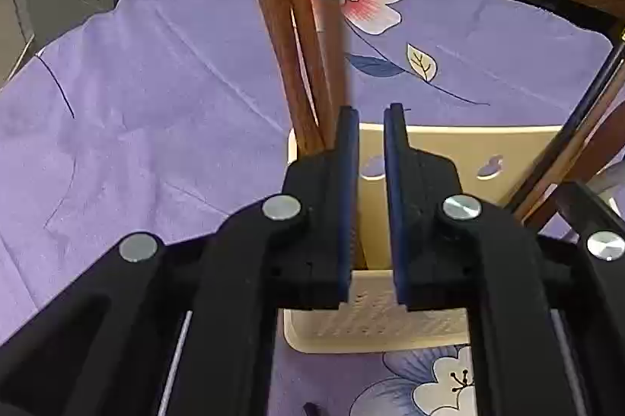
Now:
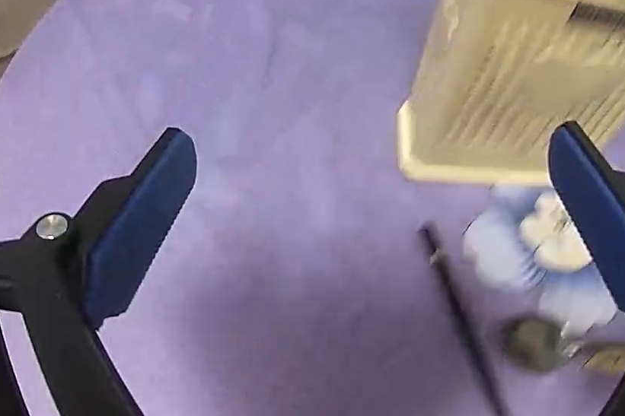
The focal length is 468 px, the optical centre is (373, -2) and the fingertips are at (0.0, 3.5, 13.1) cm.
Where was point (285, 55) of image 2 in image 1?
[170, 209]
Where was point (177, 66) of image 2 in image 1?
[66, 229]
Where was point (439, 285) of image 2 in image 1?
out of view
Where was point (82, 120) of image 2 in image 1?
out of view
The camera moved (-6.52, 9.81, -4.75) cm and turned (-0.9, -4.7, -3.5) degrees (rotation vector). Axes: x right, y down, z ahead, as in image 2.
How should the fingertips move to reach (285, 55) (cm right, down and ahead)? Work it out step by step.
Same point in image 1: (170, 209)
Lens distortion: too large to triangulate
Depth ≈ 34.4 cm
Right of the camera = (x − centre x) × depth / focal length = (285 − 373) × 34.4 / 468 = -6.5 cm
Down from the camera = (y − centre y) × depth / focal length = (55 − (-2)) × 34.4 / 468 = 4.2 cm
Offset = (right, down, depth) − fingertips = (-6.5, 4.2, 34.4) − (0.0, 3.5, 13.1) = (-6.5, 0.7, 21.3) cm
Would closing now pinch that exact spot? no
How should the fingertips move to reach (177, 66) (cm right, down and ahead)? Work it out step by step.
Same point in image 1: (66, 229)
Lens distortion: too large to triangulate
Depth ≈ 31.1 cm
Right of the camera ≈ -14.0 cm
Down from the camera ≈ 4.9 cm
Offset = (right, down, depth) − fingertips = (-14.0, 4.9, 31.1) − (0.0, 3.5, 13.1) = (-14.0, 1.4, 18.0) cm
Would closing now pinch that exact spot? no
